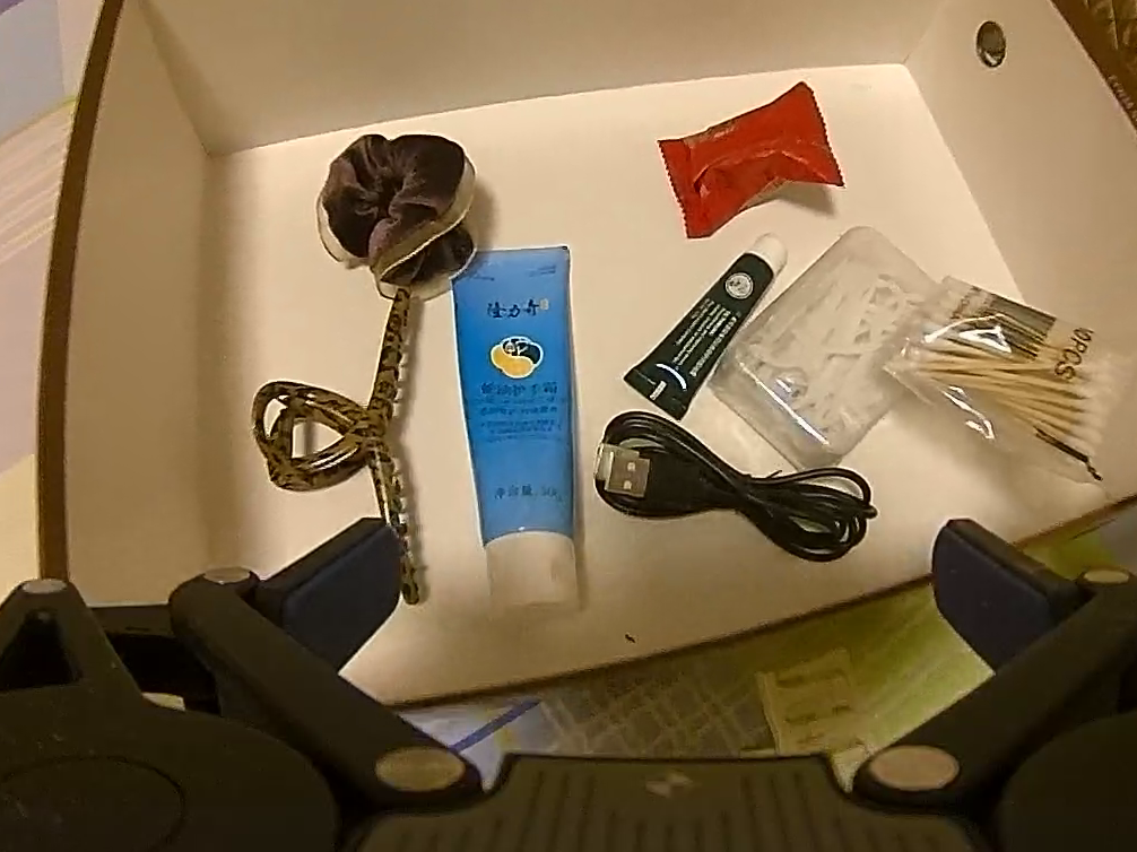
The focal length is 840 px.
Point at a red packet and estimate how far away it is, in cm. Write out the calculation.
Pixel: (753, 159)
Opposite edges: (671, 190), (826, 132)
Apparent span = √((826 - 671)² + (190 - 132)²) = 165 px
Physical span ≈ 6.6 cm
Distance = focal length × physical span / apparent span = 840 × 6.6 / 165 = 33.6 cm
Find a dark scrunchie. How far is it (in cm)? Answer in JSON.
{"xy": [397, 210], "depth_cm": 27.3}
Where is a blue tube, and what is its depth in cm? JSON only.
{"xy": [518, 419], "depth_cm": 27.0}
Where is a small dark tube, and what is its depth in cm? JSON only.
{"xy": [702, 340], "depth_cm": 29.9}
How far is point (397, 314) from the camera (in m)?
0.275
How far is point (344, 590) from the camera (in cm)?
11.4
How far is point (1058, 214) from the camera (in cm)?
30.7
